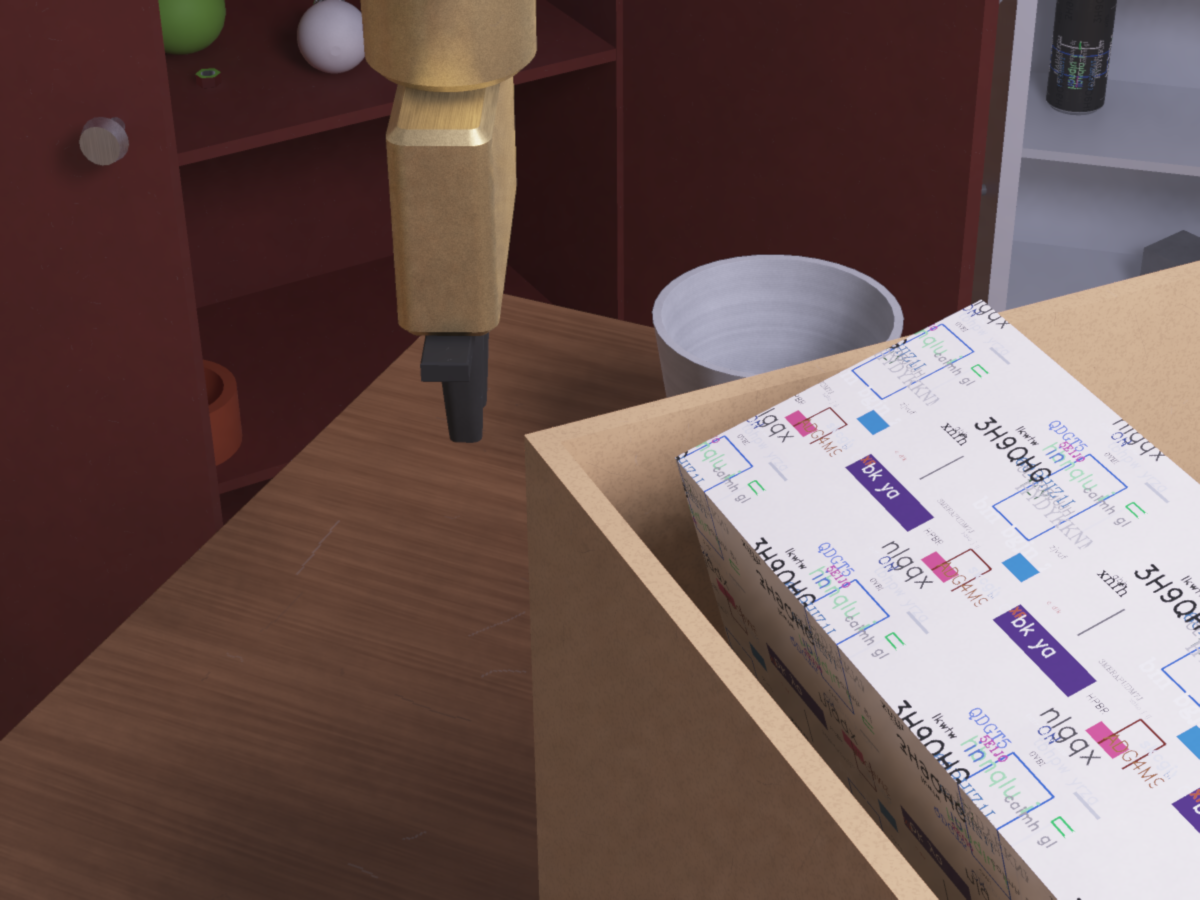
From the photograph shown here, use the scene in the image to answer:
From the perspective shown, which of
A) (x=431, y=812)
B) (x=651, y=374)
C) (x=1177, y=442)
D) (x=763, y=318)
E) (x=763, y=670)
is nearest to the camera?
(x=763, y=670)

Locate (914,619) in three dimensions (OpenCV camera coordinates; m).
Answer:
(0.055, 0.029, 0.394)

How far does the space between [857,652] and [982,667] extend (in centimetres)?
2.2

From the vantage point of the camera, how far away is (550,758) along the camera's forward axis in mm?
506

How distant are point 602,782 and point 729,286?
0.365 metres

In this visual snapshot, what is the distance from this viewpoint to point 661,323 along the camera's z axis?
30.55 inches

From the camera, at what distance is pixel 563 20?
1770 millimetres

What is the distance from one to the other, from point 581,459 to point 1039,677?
0.414ft

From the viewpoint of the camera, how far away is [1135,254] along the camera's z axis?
2.227 m

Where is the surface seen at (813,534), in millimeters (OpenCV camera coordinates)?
(39, 16, 415)

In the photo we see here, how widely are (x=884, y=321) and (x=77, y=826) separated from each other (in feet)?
1.050

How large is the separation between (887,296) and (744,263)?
5.5cm

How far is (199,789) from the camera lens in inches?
27.73

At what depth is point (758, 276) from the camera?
816 millimetres

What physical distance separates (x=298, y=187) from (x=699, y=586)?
58.95 inches

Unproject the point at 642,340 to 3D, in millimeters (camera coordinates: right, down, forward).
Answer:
(17, -45, 930)

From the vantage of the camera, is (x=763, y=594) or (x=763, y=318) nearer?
(x=763, y=594)

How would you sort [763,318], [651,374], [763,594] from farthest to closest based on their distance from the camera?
1. [651,374]
2. [763,318]
3. [763,594]

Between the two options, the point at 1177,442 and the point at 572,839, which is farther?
the point at 1177,442

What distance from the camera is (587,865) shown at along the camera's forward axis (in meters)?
0.500

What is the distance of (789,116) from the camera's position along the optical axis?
1607mm

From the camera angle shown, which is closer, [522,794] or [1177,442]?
[1177,442]

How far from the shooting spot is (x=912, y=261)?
1564mm
